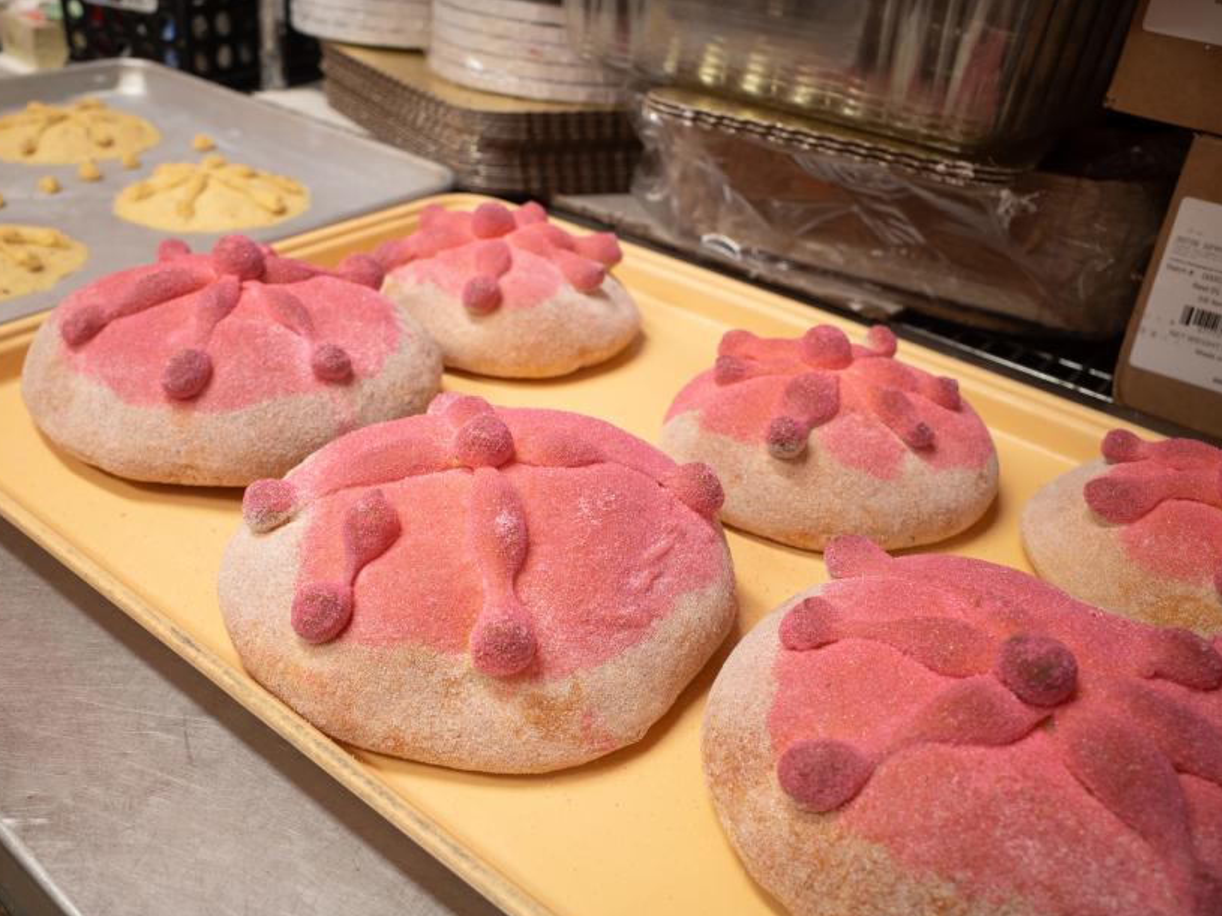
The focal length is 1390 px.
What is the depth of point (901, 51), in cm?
58.1
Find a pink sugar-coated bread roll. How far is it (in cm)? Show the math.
Position in the image: (482, 588)
Edge pixels: (221, 592), (733, 579)
Span in the image = √((733 − 221)² + (592 − 579)²) = 512 px
Actual span ≈ 16.4 cm
Depth = focal length × actual span / span in the image = 1390 × 16.4 / 512 = 44.5 cm
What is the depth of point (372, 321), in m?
0.568
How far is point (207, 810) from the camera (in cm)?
42.3
